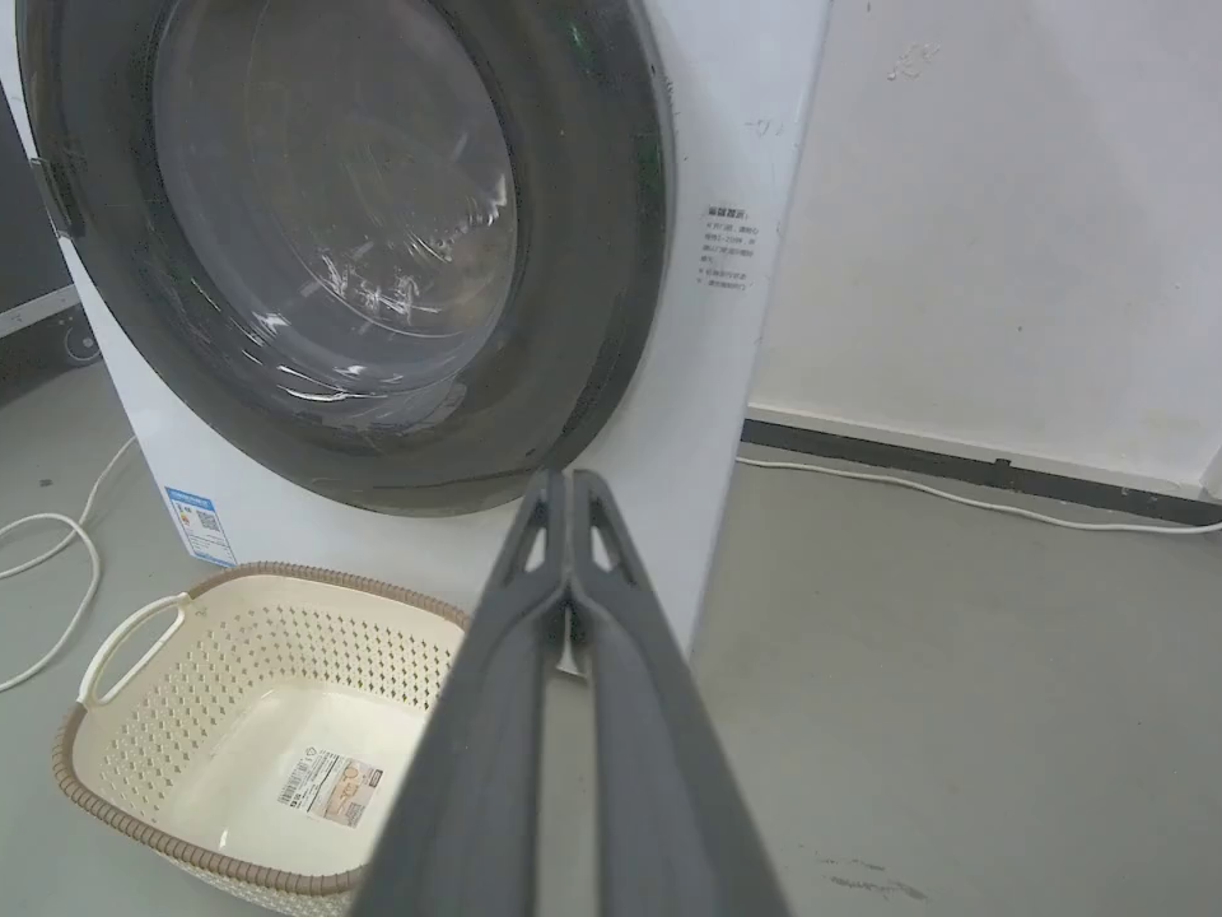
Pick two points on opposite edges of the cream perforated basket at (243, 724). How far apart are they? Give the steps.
Actual span ≈ 25.6 cm
Edge pixels: (184, 868), (309, 568)
Apparent span = √((309 − 184)² + (868 − 568)²) = 325 px
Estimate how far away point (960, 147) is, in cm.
72.8
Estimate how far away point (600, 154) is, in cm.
31.9
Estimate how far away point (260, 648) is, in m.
0.629
